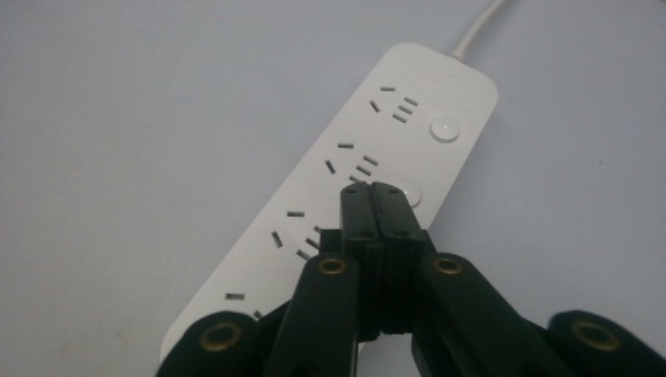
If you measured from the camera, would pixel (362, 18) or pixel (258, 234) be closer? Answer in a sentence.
The nearer one is pixel (258, 234).
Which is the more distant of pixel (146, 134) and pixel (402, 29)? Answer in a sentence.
Pixel (402, 29) is farther.
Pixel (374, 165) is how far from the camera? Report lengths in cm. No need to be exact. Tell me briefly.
Close to 16 centimeters.
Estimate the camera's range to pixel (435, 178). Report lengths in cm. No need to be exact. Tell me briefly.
Close to 16 centimeters.
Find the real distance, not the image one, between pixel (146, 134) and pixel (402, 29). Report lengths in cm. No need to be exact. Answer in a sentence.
My estimate is 19 centimeters.
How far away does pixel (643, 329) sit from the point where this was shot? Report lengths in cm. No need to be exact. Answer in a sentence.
Pixel (643, 329) sits about 17 centimeters away.
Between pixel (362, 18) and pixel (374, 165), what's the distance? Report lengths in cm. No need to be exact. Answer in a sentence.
That's roughly 14 centimeters.
